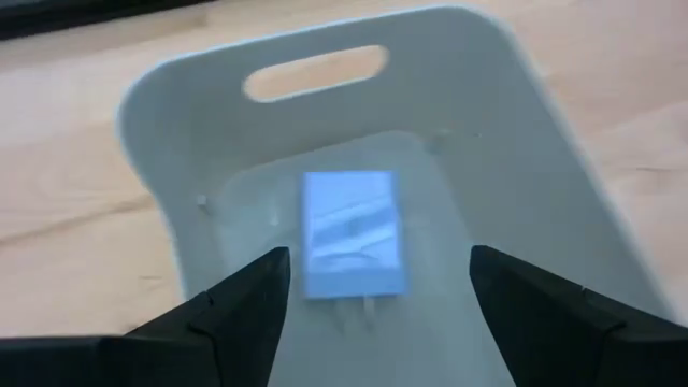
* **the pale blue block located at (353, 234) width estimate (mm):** 42
